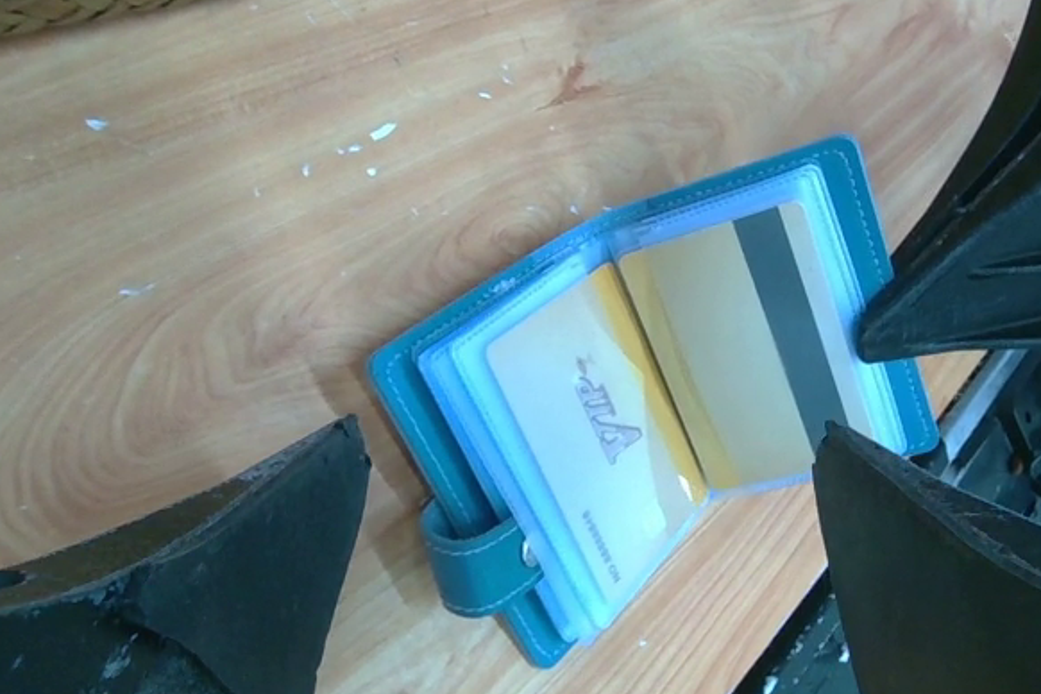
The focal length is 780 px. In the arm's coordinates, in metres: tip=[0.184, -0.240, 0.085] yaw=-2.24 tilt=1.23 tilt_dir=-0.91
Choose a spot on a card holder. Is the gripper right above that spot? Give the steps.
Card holder: pixel (503, 573)
Going straight down, the gripper lands at: (462, 468)
Offset right in the image ~ 0.011 m
Offset up in the image ~ -0.025 m
Image right, in the arm's axes = (cos(yaw), sin(yaw)) = (cos(-2.24), sin(-2.24)) = (-0.620, -0.784)
Image up, in the arm's axes = (-sin(yaw), cos(yaw)) = (0.784, -0.620)
Move = offset right * image right + offset up * image up = 0.011 * (-0.620, -0.784) + (-0.025) * (0.784, -0.620) = (-0.026, 0.007) m
Target = tip + move = (0.184, -0.240) + (-0.026, 0.007) = (0.158, -0.233) m
Length of the move = sqrt((-0.026)**2 + 0.007**2) = 0.027 m
Lined up (within 0.02 m)? 0.027 >= 0.02, so no
